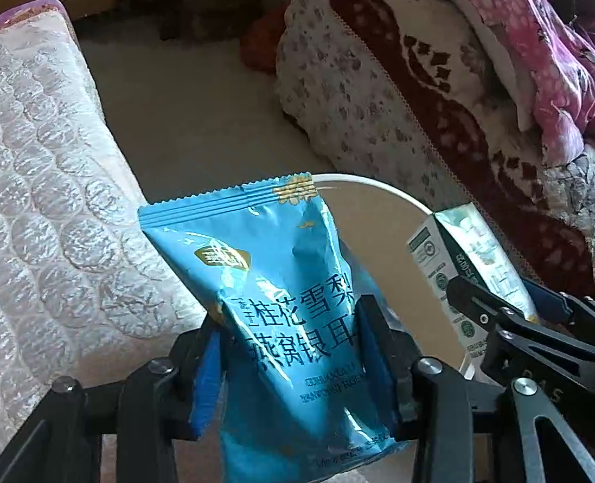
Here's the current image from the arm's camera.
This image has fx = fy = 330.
carton pixel:
(x=471, y=270)
deeper of the spot at pixel (x=400, y=196) and the spot at pixel (x=97, y=240):
spot at pixel (x=400, y=196)
the spot at pixel (x=62, y=12) z distance from camera (millimetres):
339
